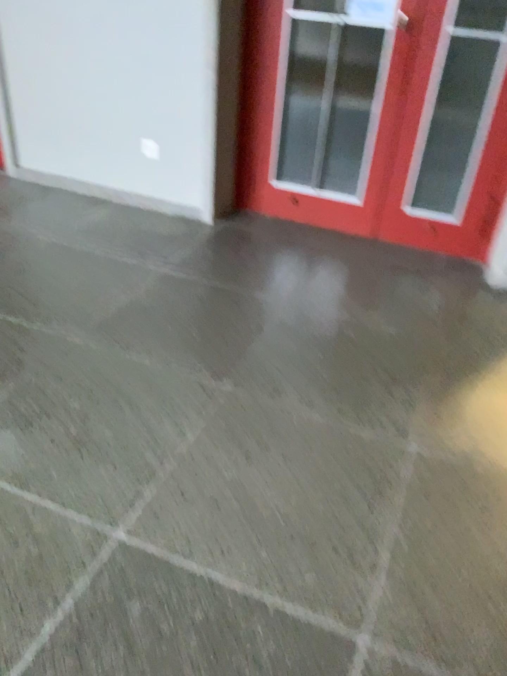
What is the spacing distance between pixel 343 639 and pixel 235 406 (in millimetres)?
840

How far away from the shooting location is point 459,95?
274 centimetres

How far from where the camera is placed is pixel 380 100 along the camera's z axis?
286 centimetres

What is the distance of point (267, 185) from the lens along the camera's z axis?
334 cm

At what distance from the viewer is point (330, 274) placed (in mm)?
2830

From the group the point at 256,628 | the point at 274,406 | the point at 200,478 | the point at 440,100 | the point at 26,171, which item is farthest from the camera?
the point at 26,171

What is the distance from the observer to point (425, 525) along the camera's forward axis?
62.5 inches

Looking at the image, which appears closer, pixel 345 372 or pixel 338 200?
pixel 345 372

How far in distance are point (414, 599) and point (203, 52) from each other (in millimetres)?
2574

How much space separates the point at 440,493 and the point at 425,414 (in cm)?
36

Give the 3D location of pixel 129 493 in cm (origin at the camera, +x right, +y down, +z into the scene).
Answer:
(-35, 47, 161)

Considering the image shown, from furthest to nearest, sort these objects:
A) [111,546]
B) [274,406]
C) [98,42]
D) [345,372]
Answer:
[98,42]
[345,372]
[274,406]
[111,546]

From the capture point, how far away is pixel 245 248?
3018mm

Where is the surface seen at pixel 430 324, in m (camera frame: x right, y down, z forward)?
(0.79, -0.03, 2.49)

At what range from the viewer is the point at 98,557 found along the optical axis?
1435mm

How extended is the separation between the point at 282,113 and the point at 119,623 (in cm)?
268

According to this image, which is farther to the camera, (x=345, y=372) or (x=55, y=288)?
(x=55, y=288)

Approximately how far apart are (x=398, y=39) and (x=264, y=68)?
28.8 inches

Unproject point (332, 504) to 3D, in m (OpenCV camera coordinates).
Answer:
(0.23, 0.51, 1.63)

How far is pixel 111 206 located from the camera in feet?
11.0

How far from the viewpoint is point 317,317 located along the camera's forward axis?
2.48 metres

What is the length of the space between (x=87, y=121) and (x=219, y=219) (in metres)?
0.97

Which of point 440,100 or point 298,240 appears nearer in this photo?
point 440,100
